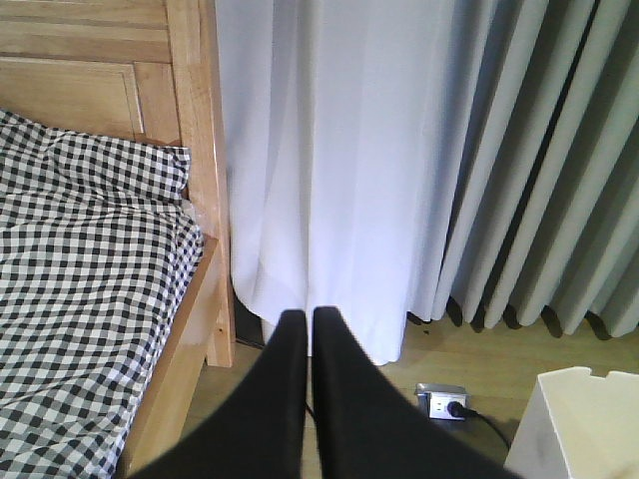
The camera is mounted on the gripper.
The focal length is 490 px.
1. What distance is the trash bin near (579, 420) from the camera at in metres? Digits only.
0.750
2. What distance is the floor socket near (441, 402) from the camera at in metres? Digits only.
1.174
3. What distance is point (92, 86) from the camera at in metres? Digits only.
0.864
4. What distance is point (312, 247) from the camera at in metres? Digits only.
1.040
5. What distance is point (412, 65) from the camera at in metres? Digits only.
0.902
